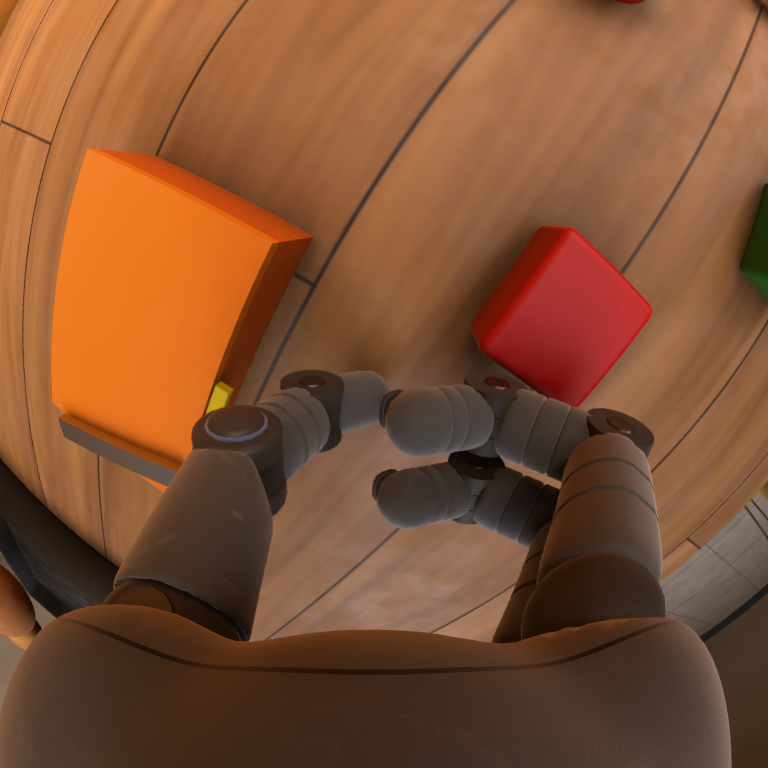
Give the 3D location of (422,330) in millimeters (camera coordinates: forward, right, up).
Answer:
(154, 17, 23)

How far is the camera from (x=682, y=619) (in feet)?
5.859

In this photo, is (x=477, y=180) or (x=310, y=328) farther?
(x=310, y=328)

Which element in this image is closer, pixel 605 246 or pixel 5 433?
pixel 605 246

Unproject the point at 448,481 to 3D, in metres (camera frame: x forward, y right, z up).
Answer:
(0.112, 0.021, -0.032)

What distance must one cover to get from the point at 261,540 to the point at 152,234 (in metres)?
0.107

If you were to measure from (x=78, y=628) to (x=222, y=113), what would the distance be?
0.599ft

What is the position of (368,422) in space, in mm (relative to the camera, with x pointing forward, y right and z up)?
(144, -6, -16)

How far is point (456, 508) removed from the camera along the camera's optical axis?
0.366 feet

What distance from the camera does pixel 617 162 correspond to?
0.110 metres

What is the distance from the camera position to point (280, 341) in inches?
6.44

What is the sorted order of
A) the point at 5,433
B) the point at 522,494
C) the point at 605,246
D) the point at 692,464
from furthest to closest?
the point at 5,433, the point at 692,464, the point at 605,246, the point at 522,494

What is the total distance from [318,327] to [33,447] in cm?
36.6

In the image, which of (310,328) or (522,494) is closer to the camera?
(522,494)

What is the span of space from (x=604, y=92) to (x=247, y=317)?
0.179 metres

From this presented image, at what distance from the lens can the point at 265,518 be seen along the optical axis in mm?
75

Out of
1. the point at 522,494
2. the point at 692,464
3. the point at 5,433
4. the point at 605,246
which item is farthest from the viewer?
the point at 5,433

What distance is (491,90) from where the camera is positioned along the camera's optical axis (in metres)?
0.105

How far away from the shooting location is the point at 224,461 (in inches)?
3.04

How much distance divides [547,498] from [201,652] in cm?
10.5

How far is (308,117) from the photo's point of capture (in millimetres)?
118

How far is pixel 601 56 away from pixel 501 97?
5.9 centimetres

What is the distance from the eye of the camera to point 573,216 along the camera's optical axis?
4.89 inches
